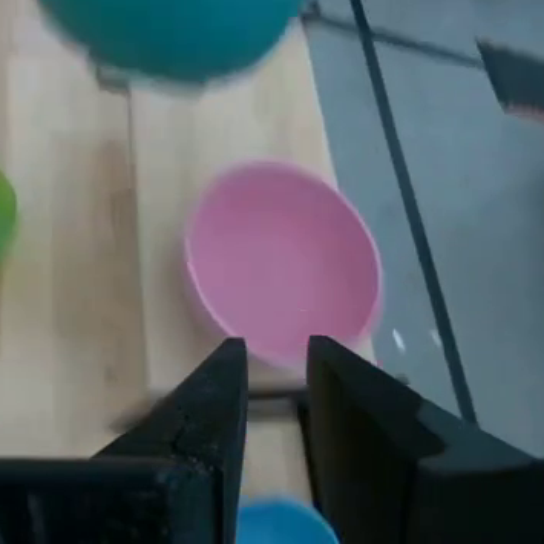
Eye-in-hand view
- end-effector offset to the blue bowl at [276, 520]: right by 0.04 m, then down by 0.31 m, then forward by 0.25 m
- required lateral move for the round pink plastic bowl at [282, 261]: right
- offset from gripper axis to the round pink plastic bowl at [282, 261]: right by 0.04 m, then down by 0.08 m
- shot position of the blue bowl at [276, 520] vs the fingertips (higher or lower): lower
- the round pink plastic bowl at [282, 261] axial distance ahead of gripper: 0.28 m
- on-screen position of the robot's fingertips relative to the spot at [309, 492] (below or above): above
